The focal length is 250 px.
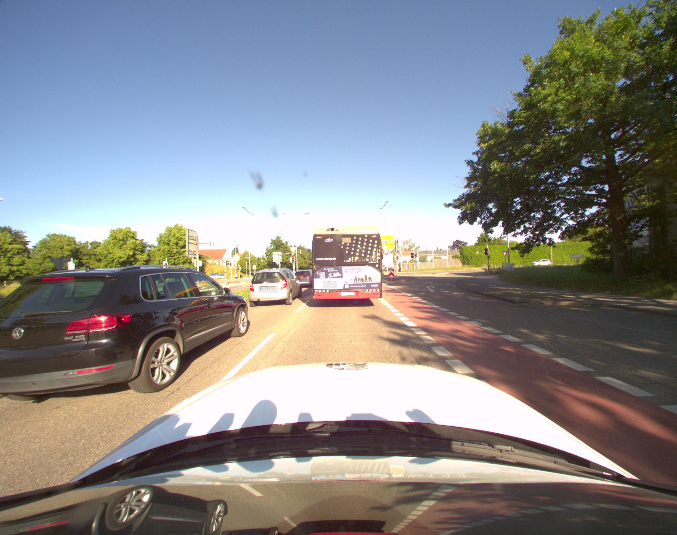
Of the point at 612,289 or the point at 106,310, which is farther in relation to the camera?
the point at 612,289

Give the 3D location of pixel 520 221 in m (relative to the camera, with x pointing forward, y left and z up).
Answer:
(18.28, -12.81, 3.14)

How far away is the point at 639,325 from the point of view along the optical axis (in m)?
6.05

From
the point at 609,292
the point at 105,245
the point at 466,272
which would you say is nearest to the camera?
the point at 609,292

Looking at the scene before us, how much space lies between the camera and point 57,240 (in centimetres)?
5429

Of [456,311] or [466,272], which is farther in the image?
[466,272]

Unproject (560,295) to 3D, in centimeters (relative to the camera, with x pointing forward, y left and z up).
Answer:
(1039, -893, -119)

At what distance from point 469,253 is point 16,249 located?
103 metres

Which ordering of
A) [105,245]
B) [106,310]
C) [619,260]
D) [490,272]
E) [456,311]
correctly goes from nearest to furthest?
1. [106,310]
2. [456,311]
3. [619,260]
4. [490,272]
5. [105,245]

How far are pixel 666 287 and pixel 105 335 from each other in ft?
50.6

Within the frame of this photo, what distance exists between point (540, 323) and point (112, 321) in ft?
28.6

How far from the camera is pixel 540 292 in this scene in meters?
11.5

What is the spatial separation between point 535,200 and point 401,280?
46.0 feet

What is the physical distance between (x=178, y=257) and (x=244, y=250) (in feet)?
57.2

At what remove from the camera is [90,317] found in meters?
2.80

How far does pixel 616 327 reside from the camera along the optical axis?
20.0ft

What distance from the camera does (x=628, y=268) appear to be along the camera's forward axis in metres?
11.9

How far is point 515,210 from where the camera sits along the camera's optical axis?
15.8m

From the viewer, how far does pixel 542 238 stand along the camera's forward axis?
641 inches

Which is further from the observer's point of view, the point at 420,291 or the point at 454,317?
the point at 420,291

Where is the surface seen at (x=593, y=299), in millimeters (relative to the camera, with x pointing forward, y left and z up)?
(9105, -8976, -1201)

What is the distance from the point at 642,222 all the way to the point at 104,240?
8029cm

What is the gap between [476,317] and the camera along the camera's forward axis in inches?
289
